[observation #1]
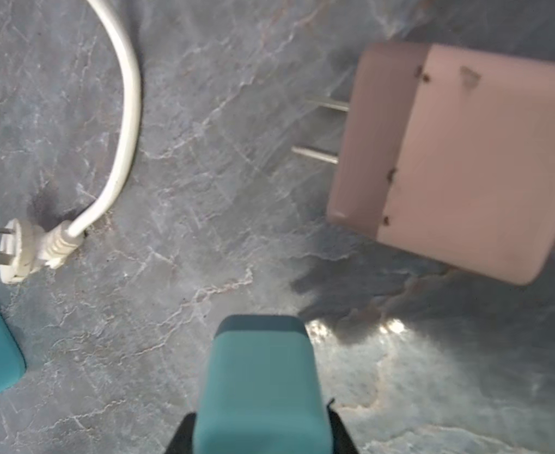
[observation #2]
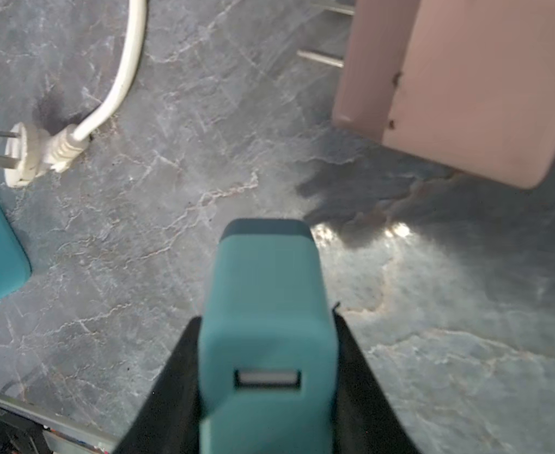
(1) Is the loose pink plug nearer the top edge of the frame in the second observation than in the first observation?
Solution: yes
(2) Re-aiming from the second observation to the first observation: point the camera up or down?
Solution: up
